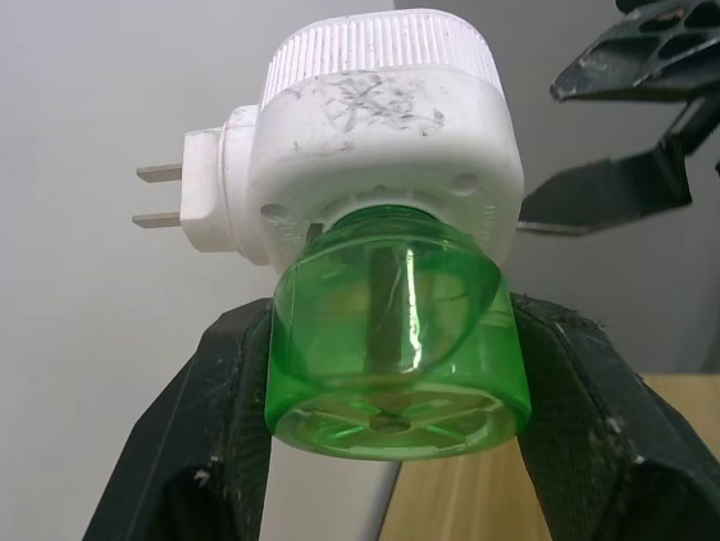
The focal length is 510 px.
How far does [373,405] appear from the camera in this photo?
2.84 inches

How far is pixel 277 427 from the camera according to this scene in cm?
7.5

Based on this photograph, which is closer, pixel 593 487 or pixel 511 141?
pixel 593 487

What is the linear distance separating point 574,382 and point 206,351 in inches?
2.02

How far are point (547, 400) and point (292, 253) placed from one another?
0.051 metres

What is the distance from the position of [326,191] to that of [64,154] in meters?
0.141

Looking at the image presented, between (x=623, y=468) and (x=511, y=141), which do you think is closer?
(x=623, y=468)

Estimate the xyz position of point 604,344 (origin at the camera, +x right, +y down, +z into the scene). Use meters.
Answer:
(0.035, 0.011, 0.073)

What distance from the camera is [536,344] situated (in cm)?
7.7

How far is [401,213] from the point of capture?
83 mm

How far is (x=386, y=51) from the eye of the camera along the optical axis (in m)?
0.088

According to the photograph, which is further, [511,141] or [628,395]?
[511,141]

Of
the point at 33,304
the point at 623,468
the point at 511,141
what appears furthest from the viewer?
the point at 33,304

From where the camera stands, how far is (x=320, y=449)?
0.085 meters

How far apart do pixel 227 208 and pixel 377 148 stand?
0.033 m

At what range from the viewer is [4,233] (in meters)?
0.156

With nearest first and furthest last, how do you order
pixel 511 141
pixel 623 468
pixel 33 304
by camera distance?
pixel 623 468 < pixel 511 141 < pixel 33 304

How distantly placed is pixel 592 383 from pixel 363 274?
3.4 centimetres

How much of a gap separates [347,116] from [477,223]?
3.1 cm

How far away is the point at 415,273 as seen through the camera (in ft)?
0.241

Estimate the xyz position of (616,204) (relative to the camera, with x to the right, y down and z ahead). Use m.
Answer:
(0.089, -0.023, 0.178)

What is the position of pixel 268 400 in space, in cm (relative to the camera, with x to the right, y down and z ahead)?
(-1.4, 1.9, 7.4)

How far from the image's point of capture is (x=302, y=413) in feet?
0.238
